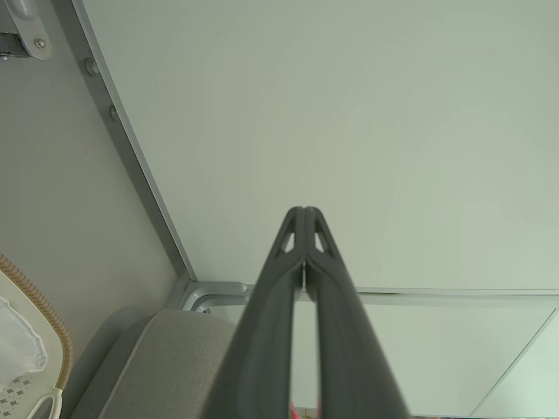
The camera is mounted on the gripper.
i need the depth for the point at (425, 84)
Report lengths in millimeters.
477 millimeters
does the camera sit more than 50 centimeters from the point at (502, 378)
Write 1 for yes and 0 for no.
1
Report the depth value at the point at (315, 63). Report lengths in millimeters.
493 millimeters
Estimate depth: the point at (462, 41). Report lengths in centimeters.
42.6 centimeters
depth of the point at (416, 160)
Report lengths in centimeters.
56.8 centimeters
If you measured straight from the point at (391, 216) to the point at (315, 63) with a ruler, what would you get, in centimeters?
38.7 centimeters
